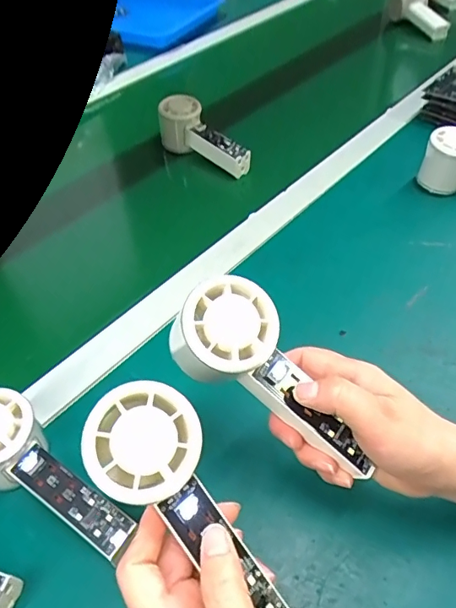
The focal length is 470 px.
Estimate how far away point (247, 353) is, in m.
0.27
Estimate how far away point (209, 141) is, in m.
0.61
